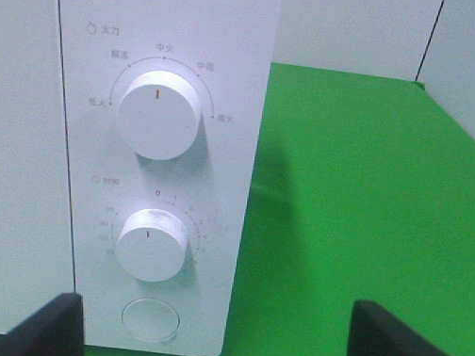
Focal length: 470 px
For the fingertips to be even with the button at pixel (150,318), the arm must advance 142 millimeters.
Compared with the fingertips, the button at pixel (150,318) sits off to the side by 41 millimeters to the left.
